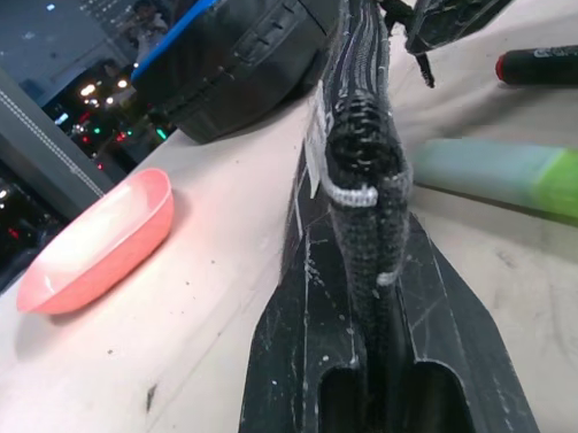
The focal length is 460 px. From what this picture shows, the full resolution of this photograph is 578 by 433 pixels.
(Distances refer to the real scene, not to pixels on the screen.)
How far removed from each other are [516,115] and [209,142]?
1.167 feet

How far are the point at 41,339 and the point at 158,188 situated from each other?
14.7 centimetres

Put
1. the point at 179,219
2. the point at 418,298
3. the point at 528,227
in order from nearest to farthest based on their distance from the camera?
the point at 418,298 → the point at 528,227 → the point at 179,219

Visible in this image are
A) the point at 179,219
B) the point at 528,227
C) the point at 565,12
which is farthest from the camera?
the point at 179,219

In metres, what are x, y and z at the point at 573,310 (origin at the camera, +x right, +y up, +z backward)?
(0.085, -0.028, -0.131)

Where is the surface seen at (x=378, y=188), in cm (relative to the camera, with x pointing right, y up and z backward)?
(1.1, 0.3, -5.7)

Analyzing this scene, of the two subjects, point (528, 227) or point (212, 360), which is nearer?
point (528, 227)

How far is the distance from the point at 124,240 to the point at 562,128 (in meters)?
0.279

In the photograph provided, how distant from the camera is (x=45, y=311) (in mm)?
341

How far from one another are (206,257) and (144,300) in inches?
2.00

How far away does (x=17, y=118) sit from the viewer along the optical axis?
715mm

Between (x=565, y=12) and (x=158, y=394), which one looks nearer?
(x=158, y=394)

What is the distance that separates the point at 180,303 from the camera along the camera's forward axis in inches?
10.94

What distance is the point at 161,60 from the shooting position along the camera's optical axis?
1.377ft

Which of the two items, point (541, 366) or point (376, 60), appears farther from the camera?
point (541, 366)

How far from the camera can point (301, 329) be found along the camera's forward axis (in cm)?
6.3

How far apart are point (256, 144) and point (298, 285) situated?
0.357 metres

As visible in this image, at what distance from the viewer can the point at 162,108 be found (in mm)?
485

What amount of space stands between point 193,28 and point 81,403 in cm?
28.7

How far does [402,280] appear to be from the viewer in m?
0.067

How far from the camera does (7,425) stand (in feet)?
0.936

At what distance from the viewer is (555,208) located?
6.26 inches

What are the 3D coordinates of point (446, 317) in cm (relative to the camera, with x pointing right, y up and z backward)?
(2.2, -1.4, -6.2)
